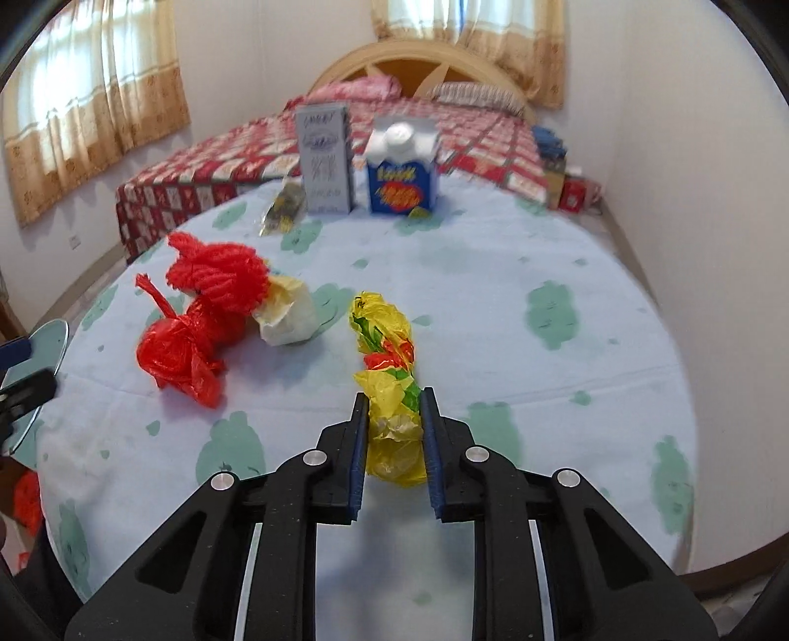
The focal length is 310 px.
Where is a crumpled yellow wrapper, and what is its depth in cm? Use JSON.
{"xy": [385, 336], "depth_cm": 15.4}
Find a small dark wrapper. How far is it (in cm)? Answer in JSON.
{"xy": [283, 207], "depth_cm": 33.1}
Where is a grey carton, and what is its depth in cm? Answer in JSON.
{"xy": [325, 158], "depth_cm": 29.3}
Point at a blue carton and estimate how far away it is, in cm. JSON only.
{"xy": [402, 182], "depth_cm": 29.9}
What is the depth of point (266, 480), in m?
0.069
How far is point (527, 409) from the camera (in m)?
0.157
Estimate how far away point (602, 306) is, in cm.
21.1
